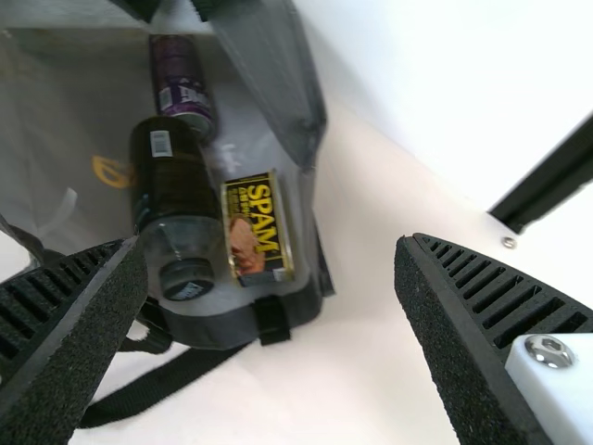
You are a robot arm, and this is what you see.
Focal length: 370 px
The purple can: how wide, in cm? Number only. 5.0
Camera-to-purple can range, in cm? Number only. 35.6
